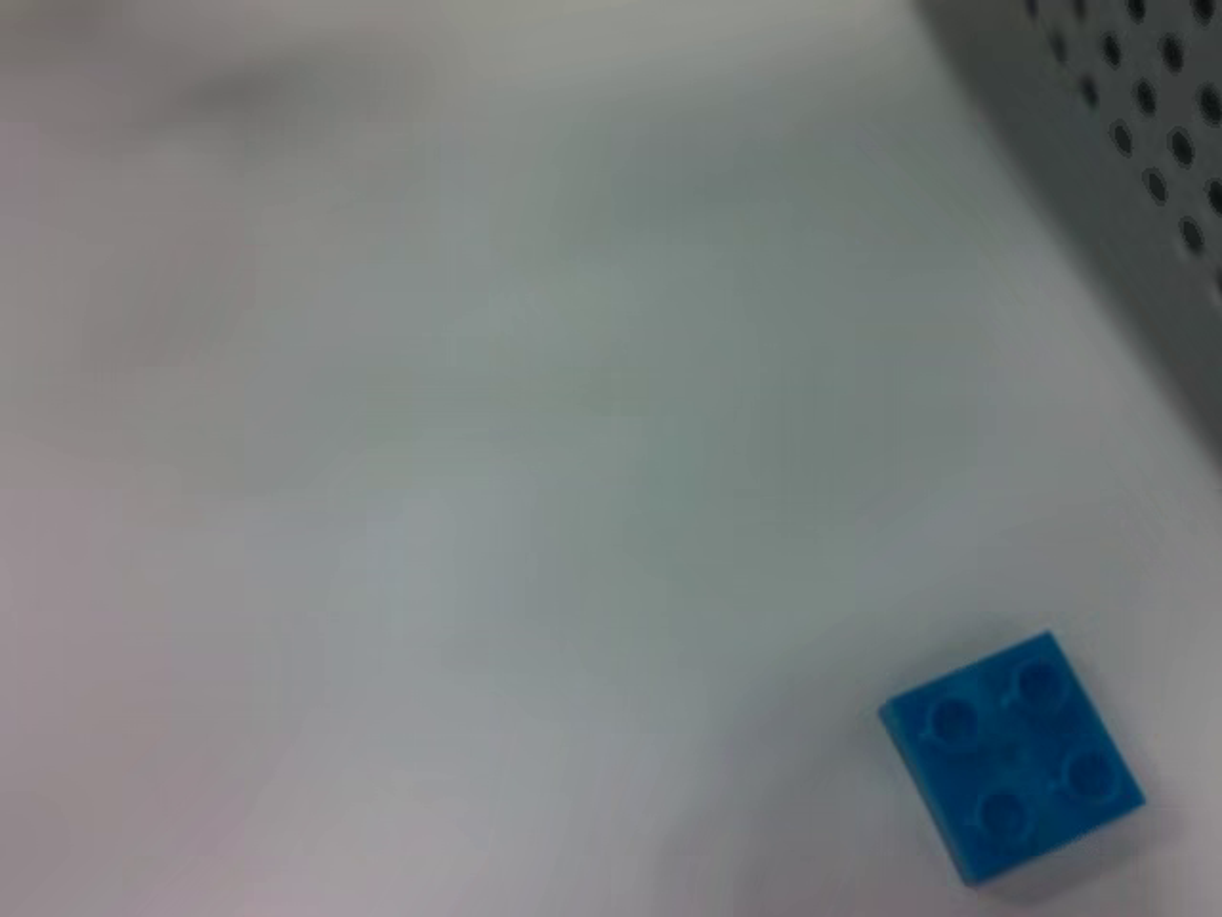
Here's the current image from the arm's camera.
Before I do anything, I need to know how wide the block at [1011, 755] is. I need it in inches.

1.3 inches

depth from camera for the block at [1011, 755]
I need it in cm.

19.3 centimetres

